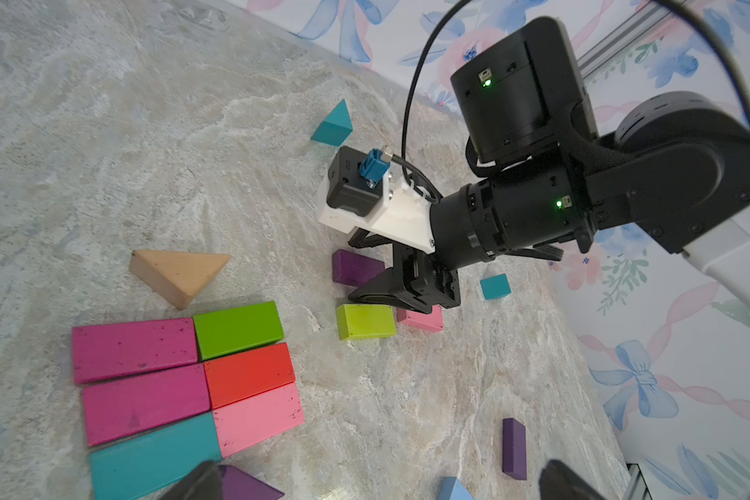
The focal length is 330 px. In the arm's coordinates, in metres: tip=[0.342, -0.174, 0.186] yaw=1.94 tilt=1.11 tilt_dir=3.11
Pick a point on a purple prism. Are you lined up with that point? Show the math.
Purple prism: pixel (248, 495)
Spot straight below the gripper: (215, 475)
Offset right in the picture ~ 0.013 m
Offset up in the picture ~ -0.010 m
Picture right, in the arm's axes = (cos(yaw), sin(yaw)) = (cos(1.94), sin(1.94)) = (-0.361, 0.933)
Picture up, in the arm's axes = (-sin(yaw), cos(yaw)) = (-0.933, -0.361)
Move = offset right * picture right + offset up * picture up = 0.013 * (-0.361, 0.933) + (-0.010) * (-0.933, -0.361) = (0.005, 0.016) m
Target = tip + move = (0.342, -0.174) + (0.005, 0.016) = (0.347, -0.158) m
Length of the move = sqrt(0.005**2 + 0.016**2) = 0.017 m
Lined up (within 0.02 m)? 0.017 < 0.02, so yes
